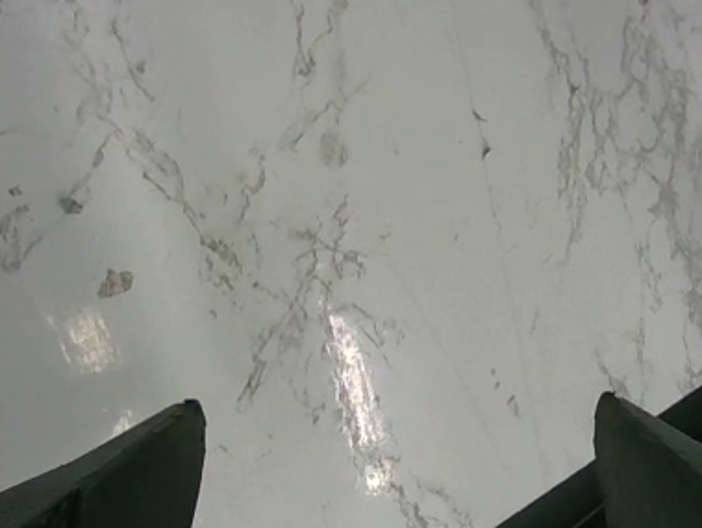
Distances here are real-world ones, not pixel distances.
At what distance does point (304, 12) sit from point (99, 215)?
106 mm

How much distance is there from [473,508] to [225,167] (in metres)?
0.172

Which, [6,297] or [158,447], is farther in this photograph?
[6,297]

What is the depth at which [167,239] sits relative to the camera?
22.7 cm

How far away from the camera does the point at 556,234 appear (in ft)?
1.128

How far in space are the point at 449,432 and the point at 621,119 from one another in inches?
7.97

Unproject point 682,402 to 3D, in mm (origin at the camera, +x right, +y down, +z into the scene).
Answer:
(199, 83, 416)

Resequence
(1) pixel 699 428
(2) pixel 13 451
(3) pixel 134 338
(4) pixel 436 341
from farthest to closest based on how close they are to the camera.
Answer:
(1) pixel 699 428
(4) pixel 436 341
(3) pixel 134 338
(2) pixel 13 451

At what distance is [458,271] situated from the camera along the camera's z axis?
0.302 meters

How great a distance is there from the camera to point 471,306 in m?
0.305

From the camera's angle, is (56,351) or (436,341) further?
(436,341)

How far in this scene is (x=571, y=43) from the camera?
362mm

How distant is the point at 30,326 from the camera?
0.201 m

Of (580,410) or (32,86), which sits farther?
(580,410)

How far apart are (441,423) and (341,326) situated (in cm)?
6.3

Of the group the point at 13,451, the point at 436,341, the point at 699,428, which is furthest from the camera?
the point at 699,428

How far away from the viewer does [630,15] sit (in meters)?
0.398

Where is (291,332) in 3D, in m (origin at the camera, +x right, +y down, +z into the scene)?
(-0.020, 0.024, 0.251)

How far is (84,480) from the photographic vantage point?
0.100m

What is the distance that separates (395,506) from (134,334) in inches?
4.75

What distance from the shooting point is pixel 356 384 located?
0.265 meters

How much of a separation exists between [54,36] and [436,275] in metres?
0.158

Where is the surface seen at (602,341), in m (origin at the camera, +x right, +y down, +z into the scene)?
(0.129, 0.040, 0.362)
